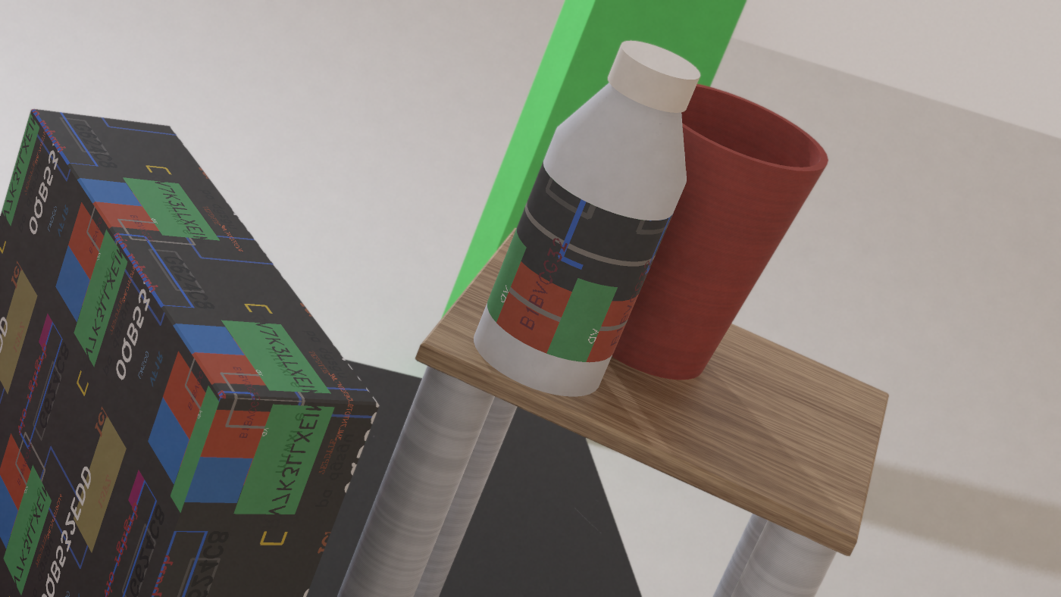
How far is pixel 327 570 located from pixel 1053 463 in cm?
303.3

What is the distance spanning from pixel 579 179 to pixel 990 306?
13.082 feet

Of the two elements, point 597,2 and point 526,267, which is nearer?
point 526,267

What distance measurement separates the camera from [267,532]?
2.283 ft

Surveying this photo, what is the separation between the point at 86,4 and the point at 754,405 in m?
3.625

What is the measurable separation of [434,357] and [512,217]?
2405 millimetres

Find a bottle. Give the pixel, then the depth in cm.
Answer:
(591, 227), 75.8 cm

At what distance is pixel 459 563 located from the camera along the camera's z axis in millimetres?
1193

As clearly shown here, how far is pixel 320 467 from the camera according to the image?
692mm

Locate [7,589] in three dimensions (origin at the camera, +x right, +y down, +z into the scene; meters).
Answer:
(-0.190, 0.105, 0.783)

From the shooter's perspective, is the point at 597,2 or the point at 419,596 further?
the point at 597,2

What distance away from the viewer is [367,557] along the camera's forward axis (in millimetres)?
822

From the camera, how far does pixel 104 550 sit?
2.356 ft

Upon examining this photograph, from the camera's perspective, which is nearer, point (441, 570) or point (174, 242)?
point (174, 242)

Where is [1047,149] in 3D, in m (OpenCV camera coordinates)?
(1.427, -0.411, 5.952)

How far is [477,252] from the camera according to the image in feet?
10.819

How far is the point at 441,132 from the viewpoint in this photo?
171.55 inches

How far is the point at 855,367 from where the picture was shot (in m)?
4.038
